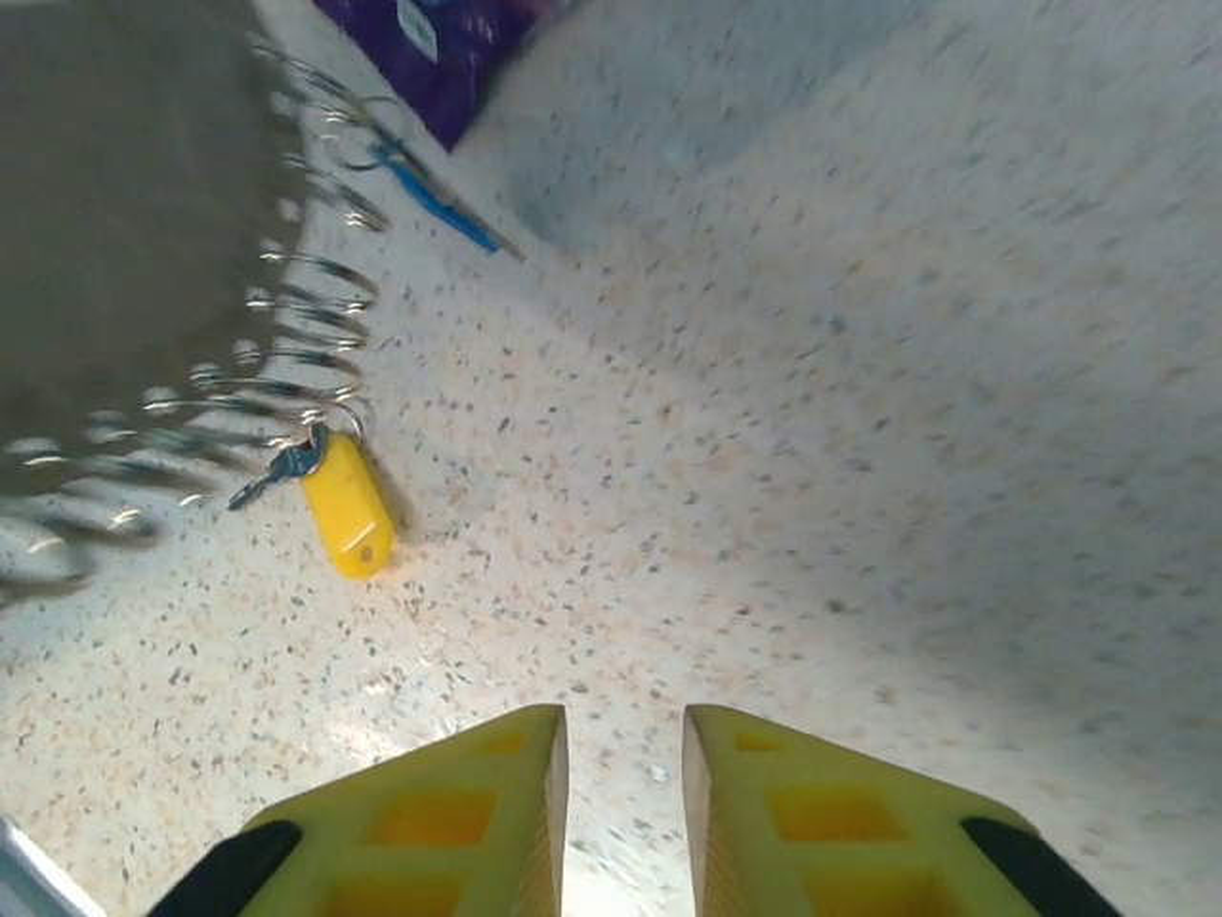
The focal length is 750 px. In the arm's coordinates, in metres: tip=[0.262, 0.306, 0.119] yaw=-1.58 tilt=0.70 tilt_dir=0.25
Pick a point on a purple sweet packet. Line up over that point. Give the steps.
Purple sweet packet: pixel (440, 52)
Where the gripper would land: (710, 684)
Error right in the picture ≈ -0.074 m
Error up in the picture ≈ 0.186 m
Picture right, in the arm's axes = (cos(yaw), sin(yaw)) = (cos(-1.58), sin(-1.58)) = (-0.009, -1.000)
Picture up, in the arm's axes = (-sin(yaw), cos(yaw)) = (1.000, -0.009)
Move = error right × picture right + error up × picture up = -0.074 × (-0.009, -1.000) + 0.186 × (1.000, -0.009) = (0.187, 0.072) m
Target = tip + move = (0.262, 0.306) + (0.187, 0.072) = (0.449, 0.378) m
Distance to move = √(0.187² + 0.072²) = 0.200 m
Lined up already (within 0.02 m)? 0.200 ≥ 0.02, so no
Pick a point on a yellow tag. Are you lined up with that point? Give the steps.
Yellow tag: pixel (350, 514)
Where the gripper would land: (710, 684)
Error right in the picture ≈ -0.100 m
Error up in the picture ≈ 0.046 m
Picture right, in the arm's axes = (cos(yaw), sin(yaw)) = (cos(-1.58), sin(-1.58)) = (-0.009, -1.000)
Picture up, in the arm's axes = (-sin(yaw), cos(yaw)) = (1.000, -0.009)
Move = error right × picture right + error up × picture up = -0.100 × (-0.009, -1.000) + 0.046 × (1.000, -0.009) = (0.047, 0.100) m
Target = tip + move = (0.262, 0.306) + (0.047, 0.100) = (0.309, 0.406) m
Distance to move = √(0.047² + 0.100²) = 0.110 m
Lined up (within 0.02 m)? 0.110 ≥ 0.02, so no
